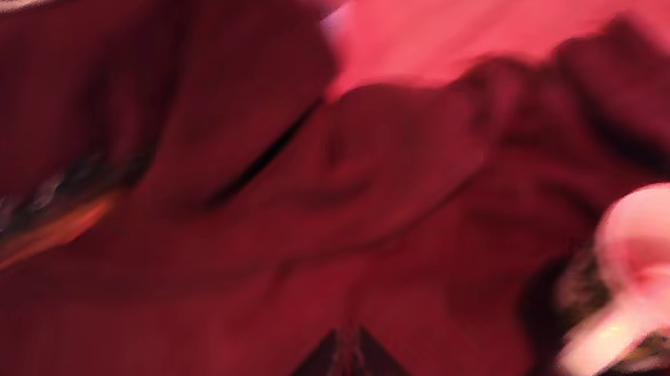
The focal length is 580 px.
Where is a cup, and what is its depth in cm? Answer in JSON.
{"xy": [659, 279], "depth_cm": 32.0}
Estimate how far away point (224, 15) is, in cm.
29.2
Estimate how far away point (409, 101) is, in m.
0.354
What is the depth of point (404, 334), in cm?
32.6
